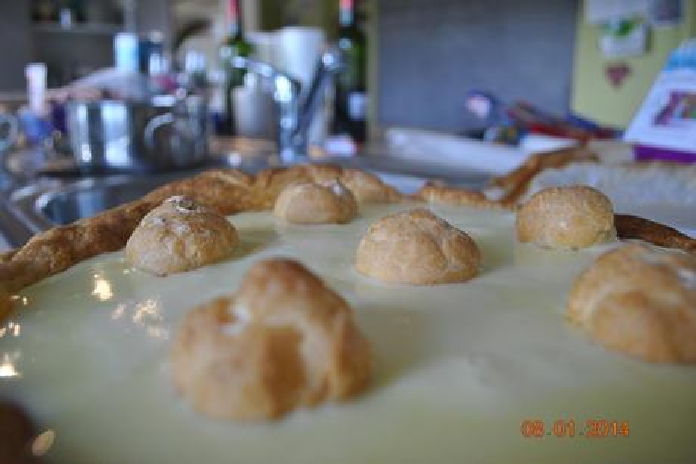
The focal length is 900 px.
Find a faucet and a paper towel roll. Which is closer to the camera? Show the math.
Faucet: pixel (295, 98), depth ≈ 138.3 cm
Paper towel roll: pixel (303, 65), depth ≈ 161.9 cm
Compare the depths: 138.3 < 161.9
Answer: faucet
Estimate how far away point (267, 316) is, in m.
0.527
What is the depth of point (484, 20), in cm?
206.8
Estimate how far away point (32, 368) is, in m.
0.559
